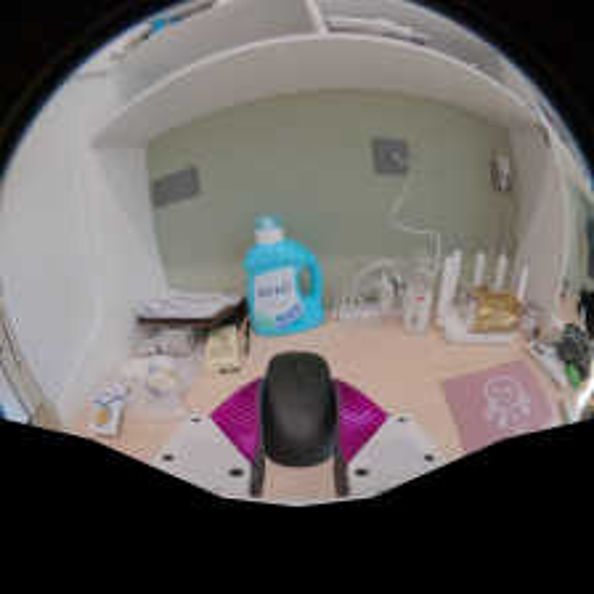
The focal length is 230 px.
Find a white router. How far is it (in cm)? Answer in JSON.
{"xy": [449, 319], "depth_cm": 46.3}
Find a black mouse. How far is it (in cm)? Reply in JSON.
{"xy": [300, 415], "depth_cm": 11.3}
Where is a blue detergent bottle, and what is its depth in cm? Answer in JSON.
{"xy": [277, 303], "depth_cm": 51.7}
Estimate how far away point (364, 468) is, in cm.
6.4
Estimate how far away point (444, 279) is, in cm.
43.8
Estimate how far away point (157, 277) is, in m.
0.647
